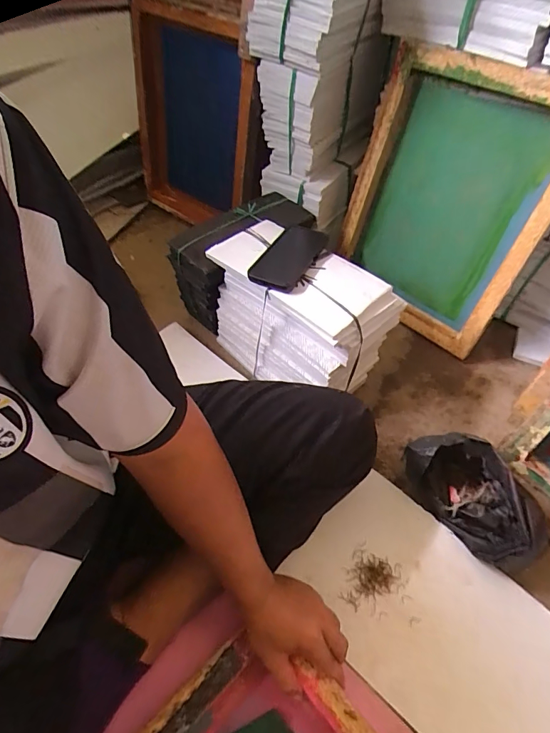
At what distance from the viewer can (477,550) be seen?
1.942 feet

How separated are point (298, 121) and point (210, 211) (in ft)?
1.15

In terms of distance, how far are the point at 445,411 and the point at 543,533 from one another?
10.13 inches

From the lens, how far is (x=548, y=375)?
0.66 meters

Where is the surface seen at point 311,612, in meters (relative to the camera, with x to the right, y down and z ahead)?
(0.045, 0.303, 0.510)

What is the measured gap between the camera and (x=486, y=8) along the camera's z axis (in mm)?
568

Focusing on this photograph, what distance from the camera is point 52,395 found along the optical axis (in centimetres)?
28.9

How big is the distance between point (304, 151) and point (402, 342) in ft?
1.42

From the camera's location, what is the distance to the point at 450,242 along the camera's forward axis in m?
0.83

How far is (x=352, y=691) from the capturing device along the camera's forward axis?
0.51 m

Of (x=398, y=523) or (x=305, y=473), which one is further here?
(x=398, y=523)

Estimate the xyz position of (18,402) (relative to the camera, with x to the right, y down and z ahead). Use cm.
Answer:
(-16.7, 2.4, 26.9)

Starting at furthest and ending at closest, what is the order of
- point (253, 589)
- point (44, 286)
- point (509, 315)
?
point (509, 315), point (253, 589), point (44, 286)

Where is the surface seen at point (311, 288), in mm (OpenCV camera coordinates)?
(57, -123, 638)

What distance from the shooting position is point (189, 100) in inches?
36.35

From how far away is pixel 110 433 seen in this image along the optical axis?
0.34m

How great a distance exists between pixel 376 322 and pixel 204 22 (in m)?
0.67

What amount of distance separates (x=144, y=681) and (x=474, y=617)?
434mm

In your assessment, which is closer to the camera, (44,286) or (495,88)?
(44,286)

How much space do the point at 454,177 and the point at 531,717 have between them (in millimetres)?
817

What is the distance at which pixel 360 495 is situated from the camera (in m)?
0.65

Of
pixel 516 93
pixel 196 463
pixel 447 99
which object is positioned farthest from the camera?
pixel 447 99

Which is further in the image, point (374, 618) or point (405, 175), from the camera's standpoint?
point (405, 175)
